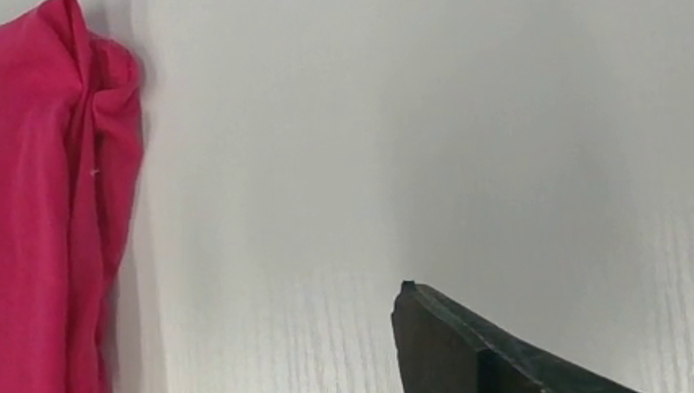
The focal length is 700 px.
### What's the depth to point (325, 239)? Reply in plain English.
The distance from the camera to point (325, 239) comes out to 26.8 centimetres.

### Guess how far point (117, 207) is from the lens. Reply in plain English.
Looking through the camera, point (117, 207) is about 29.3 centimetres away.

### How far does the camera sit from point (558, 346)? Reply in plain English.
The distance between the lens and point (558, 346) is 24.0 centimetres.

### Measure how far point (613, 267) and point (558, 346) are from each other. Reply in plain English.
The straight-line distance between point (613, 267) and point (558, 346) is 3.0 centimetres.

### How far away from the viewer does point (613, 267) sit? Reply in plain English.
Relative to the camera, point (613, 267) sits at a depth of 23.8 centimetres.

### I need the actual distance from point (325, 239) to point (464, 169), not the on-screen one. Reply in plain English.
The direct distance between point (325, 239) and point (464, 169) works out to 5.6 centimetres.

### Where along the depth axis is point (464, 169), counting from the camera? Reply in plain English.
Measured from the camera, point (464, 169) is 25.6 centimetres away.

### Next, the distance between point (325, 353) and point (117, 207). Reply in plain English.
Taking depth into account, point (325, 353) and point (117, 207) are 11.0 centimetres apart.

